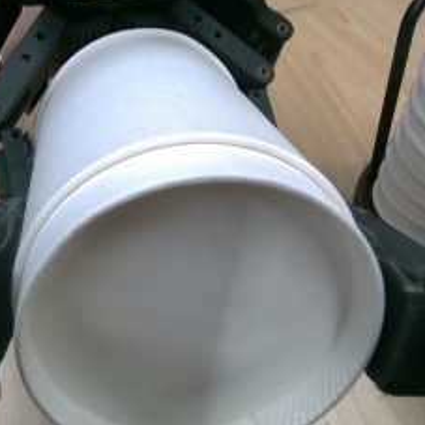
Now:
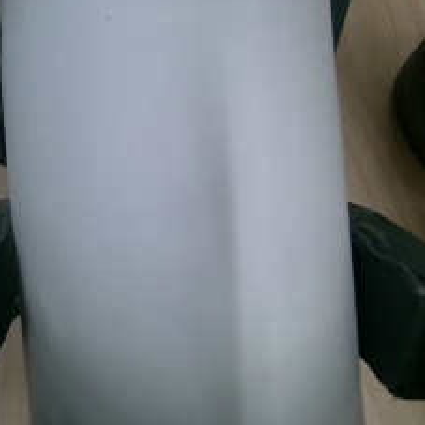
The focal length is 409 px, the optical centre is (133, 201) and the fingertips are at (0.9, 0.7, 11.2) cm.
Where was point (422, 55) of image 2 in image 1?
[366, 175]
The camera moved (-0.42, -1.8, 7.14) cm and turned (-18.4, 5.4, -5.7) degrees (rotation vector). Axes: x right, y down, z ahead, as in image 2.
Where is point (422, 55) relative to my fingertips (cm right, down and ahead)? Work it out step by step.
Same point in image 1: (366, 175)
Lens distortion: small
Without the rotation = (366, 175) rotated by (18.4, -5.4, 5.7) degrees = (338, 63)
Disparity in x = 338 - 422 = -84 px
Pixels from centre = 338 - 133 = 205 px
Depth = (focal length * move right - pixels from centre * move ahead) / disparity = (409 * (-0.42) - 205 * 7.14) / (-84) = (-171.78 - 1463.7) / (-84) = -1635.48 / (-84) = 19.5 cm
Right of the camera ~ 14.0 cm
Down from the camera ~ -7.0 cm
Offset = (right, down, depth) - fingertips = (14.0, -7.0, 19.5) - (0.9, 0.7, 11.2) = (13.1, -7.7, 8.3) cm
Between the fingers? no
